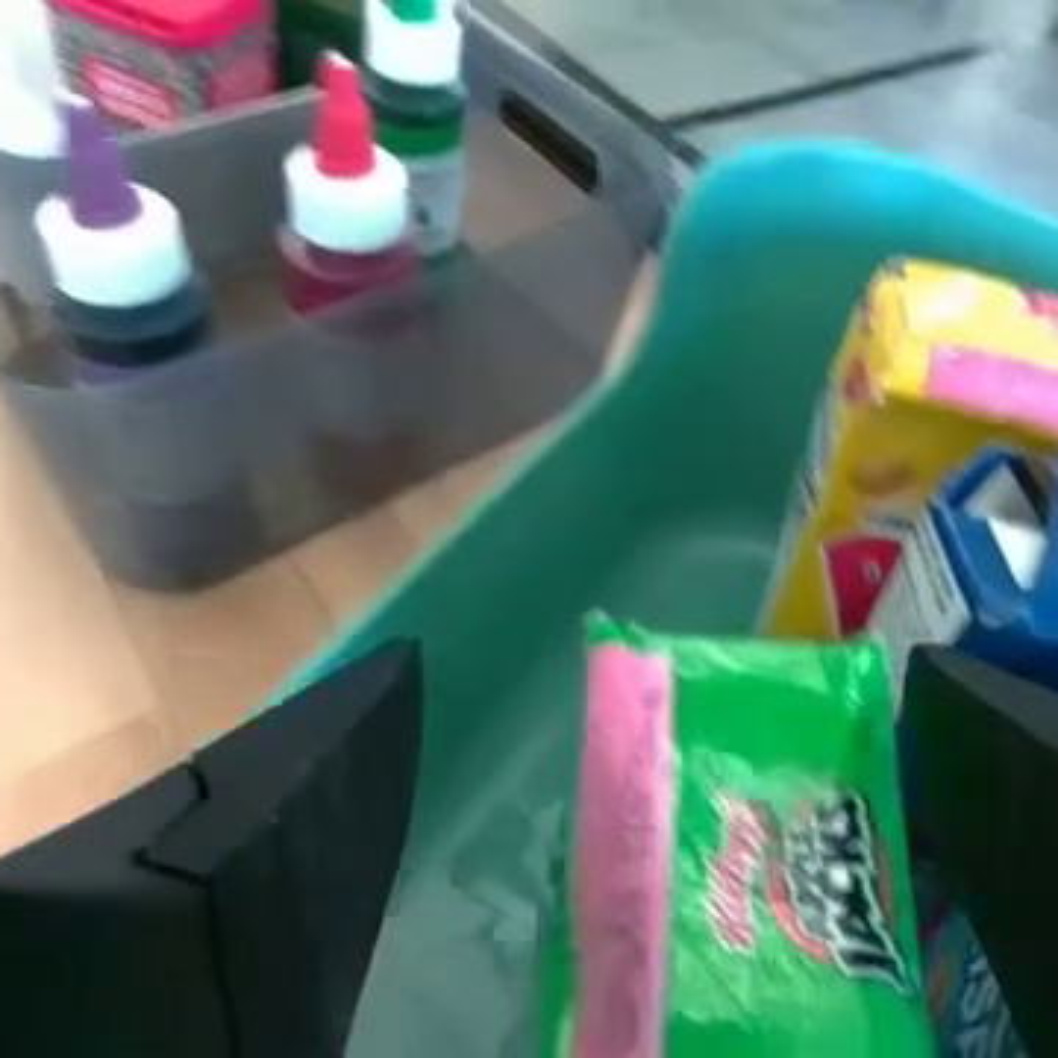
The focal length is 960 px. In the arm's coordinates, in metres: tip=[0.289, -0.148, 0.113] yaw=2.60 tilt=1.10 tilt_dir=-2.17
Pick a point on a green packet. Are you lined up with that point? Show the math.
Green packet: pixel (727, 930)
Going straight down, the gripper lands at: (674, 686)
Error right in the picture: about 0.004 m
Error up in the picture: about -0.026 m
Picture right, in the arm's axes = (cos(yaw), sin(yaw)) = (cos(2.60), sin(2.60)) = (-0.857, 0.516)
Picture up, in the arm's axes = (-sin(yaw), cos(yaw)) = (-0.516, -0.857)
Move = error right * picture right + error up * picture up = 0.004 * (-0.857, 0.516) + (-0.026) * (-0.516, -0.857) = (0.010, 0.024) m
Target = tip + move = (0.289, -0.148) + (0.010, 0.024) = (0.299, -0.124) m
Length of the move = sqrt(0.010^2 + 0.024^2) = 0.026 m
Lined up (within 0.02 m)? 0.026 >= 0.02, so no
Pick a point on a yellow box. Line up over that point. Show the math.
Yellow box: pixel (983, 362)
Going straight down, the gripper lands at: (674, 686)
Error right in the picture: about 0.059 m
Error up in the picture: about 0.071 m
Picture right, in the arm's axes = (cos(yaw), sin(yaw)) = (cos(2.60), sin(2.60)) = (-0.857, 0.516)
Picture up, in the arm's axes = (-sin(yaw), cos(yaw)) = (-0.516, -0.857)
Move = error right * picture right + error up * picture up = 0.059 * (-0.857, 0.516) + 0.071 * (-0.516, -0.857) = (-0.087, -0.030) m
Target = tip + move = (0.289, -0.148) + (-0.087, -0.030) = (0.202, -0.178) m
Length of the move = sqrt((-0.087)^2 + (-0.030)^2) = 0.092 m
Lined up before moving (within 0.02 m)? 0.092 >= 0.02, so no
